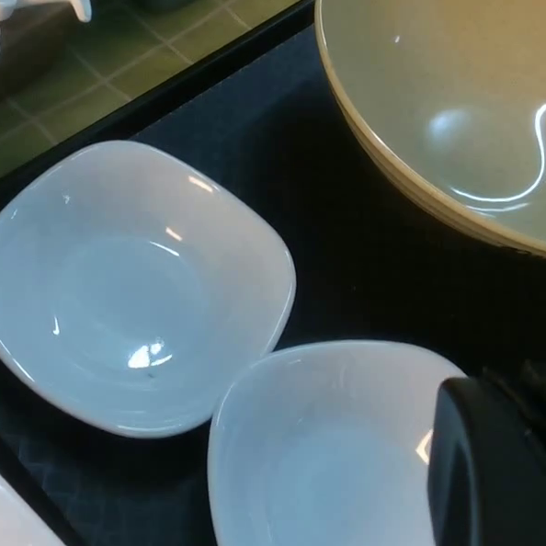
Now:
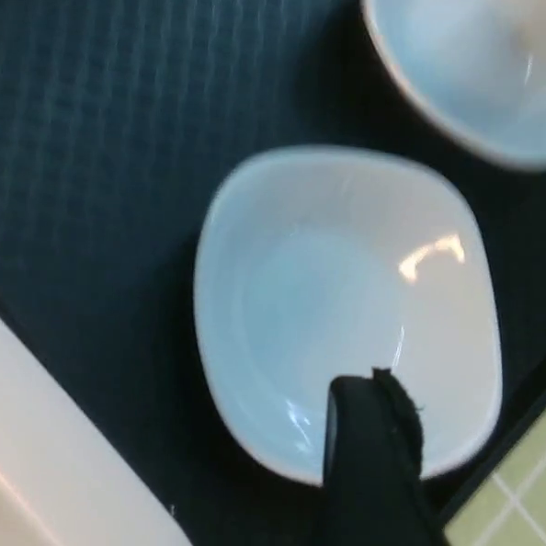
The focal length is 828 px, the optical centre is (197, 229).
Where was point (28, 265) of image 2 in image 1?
[77, 465]
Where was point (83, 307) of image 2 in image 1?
[128, 502]
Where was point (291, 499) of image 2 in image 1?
out of view
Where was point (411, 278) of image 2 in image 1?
hidden
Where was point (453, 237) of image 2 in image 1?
hidden
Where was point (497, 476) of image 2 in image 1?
out of view
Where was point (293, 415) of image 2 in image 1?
out of view
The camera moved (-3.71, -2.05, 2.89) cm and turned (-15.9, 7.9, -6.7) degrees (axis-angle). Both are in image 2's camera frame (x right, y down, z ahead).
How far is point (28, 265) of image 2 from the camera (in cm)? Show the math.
Match in image 1: (77, 465)
Lens distortion: small
Corrected for the turn = (77, 465) rotated by (15.9, -7.9, 6.7) degrees = (-50, 211)
Parallax in x = -50 - 28 = -78 px
Pixels from centre = -50 - 197 = -247 px
Depth = (focal length * move right - pixels from centre * move ahead) / parallax = (828 * (-3.71) - (-247) * 2.89) / (-78) = (-3071.88 - (-713.83)) / (-78) = -2358.05 / (-78) = 30.2 cm
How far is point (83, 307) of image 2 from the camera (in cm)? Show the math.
Match in image 1: (128, 502)
Lens distortion: small
Corrected for the turn = (128, 502) rotated by (15.9, -7.9, 6.7) degrees = (-1, 250)
Parallax in x = -1 - 83 = -84 px
Pixels from centre = -1 - 197 = -198 px
Depth = (focal length * move right - pixels from centre * move ahead) / parallax = (828 * (-3.71) - (-198) * 2.89) / (-84) = (-3071.88 - (-572.22)) / (-84) = -2499.66 / (-84) = 29.8 cm
